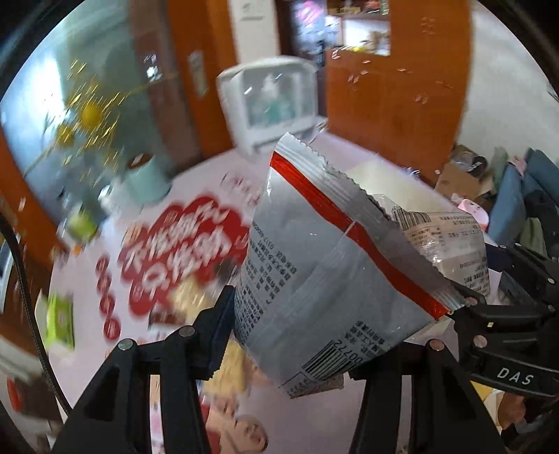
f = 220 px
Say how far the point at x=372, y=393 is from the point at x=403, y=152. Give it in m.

It comes to 2.004 meters.

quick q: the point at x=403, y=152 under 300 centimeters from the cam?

yep

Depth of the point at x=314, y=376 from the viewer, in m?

Somewhere near 0.072 meters.

